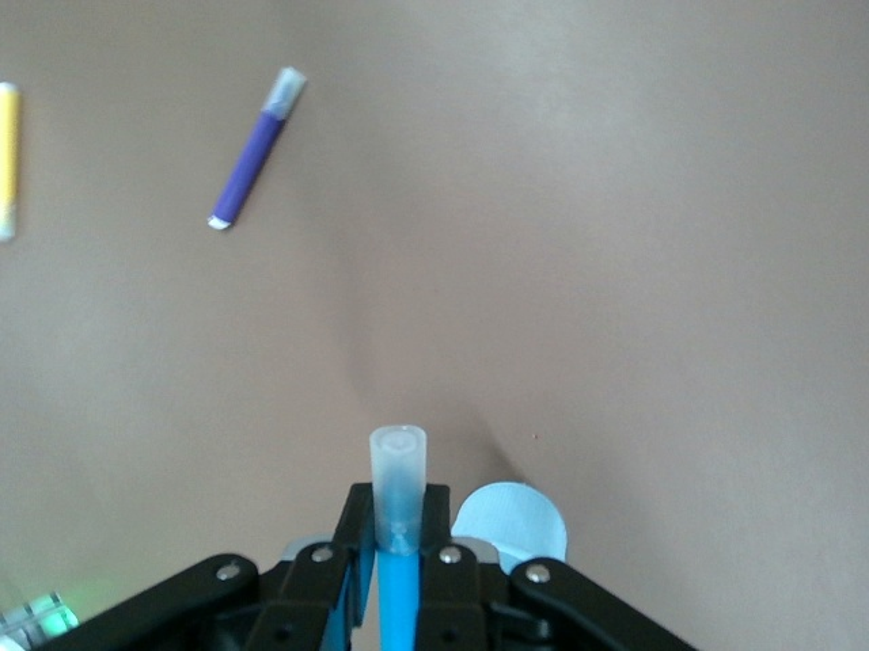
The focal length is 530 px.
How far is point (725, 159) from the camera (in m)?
0.322
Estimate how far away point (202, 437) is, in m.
0.441
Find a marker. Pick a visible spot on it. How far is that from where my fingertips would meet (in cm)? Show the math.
Where the fingertips would meet: pixel (403, 518), depth ≈ 16.4 cm
Marker: pixel (288, 87), depth ≈ 38.3 cm
Forward = object depth - fingertip depth = 38.3 - 16.4 = 21.9 cm
Right of the fingertips ≈ -9.9 cm
Down from the fingertips ≈ -23.6 cm
Straight-line distance = √(forward² + right² + down²) = √(21.9² + (-9.9)² + (-23.6)²) = 33.7 cm
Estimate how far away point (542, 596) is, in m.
0.103
